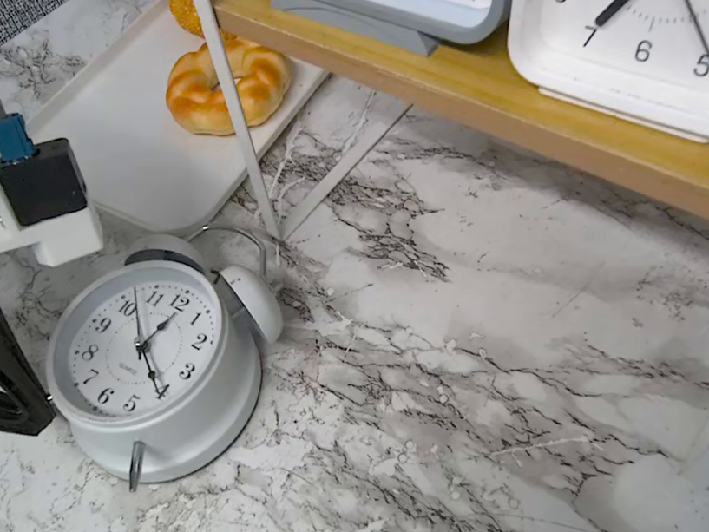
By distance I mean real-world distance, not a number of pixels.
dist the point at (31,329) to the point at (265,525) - 22.4 centimeters
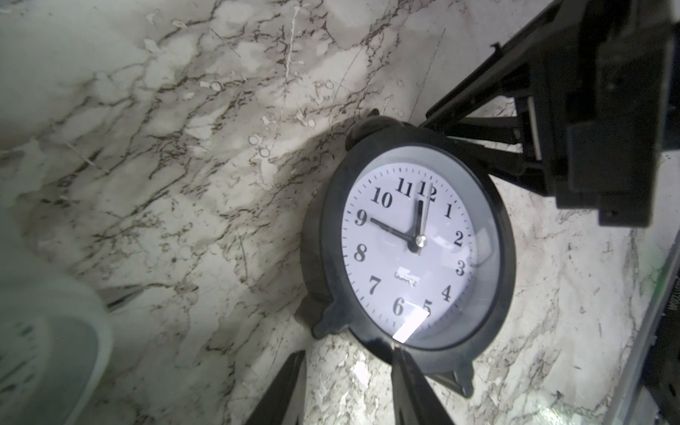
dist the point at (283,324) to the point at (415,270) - 6.7 centimeters
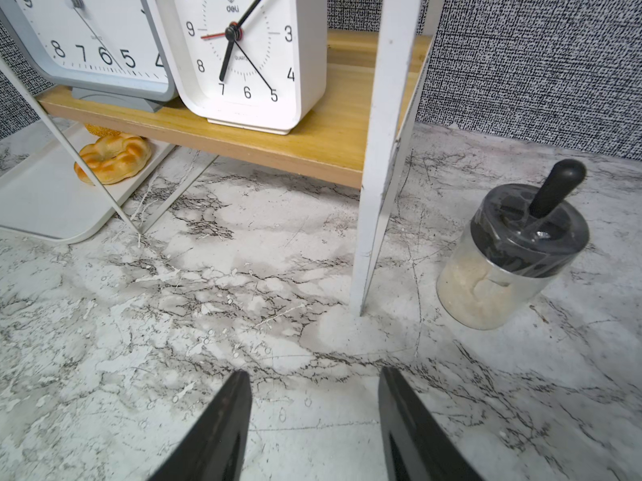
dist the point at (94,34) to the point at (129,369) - 25.2 centimeters
